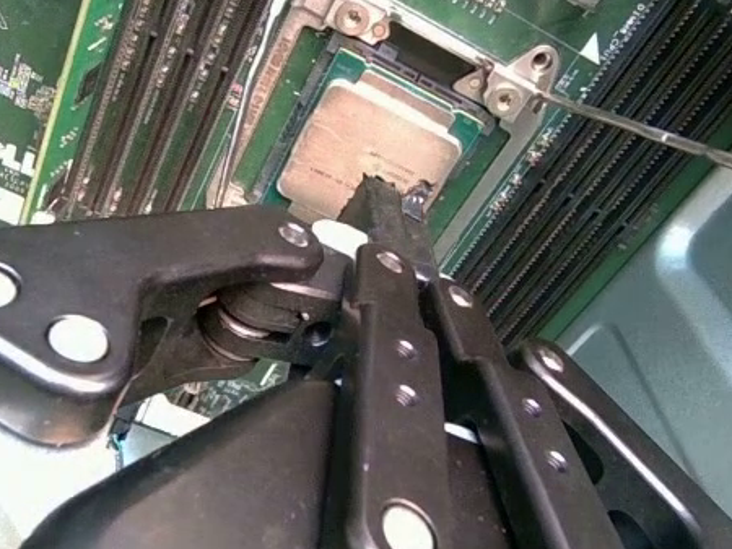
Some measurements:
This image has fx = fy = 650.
**Question:** At what distance from the camera does the chip @ (365, 134) appear, in inches? Spell it out.
**Answer:** seven inches

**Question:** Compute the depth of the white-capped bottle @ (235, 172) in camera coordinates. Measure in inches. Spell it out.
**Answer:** not in view

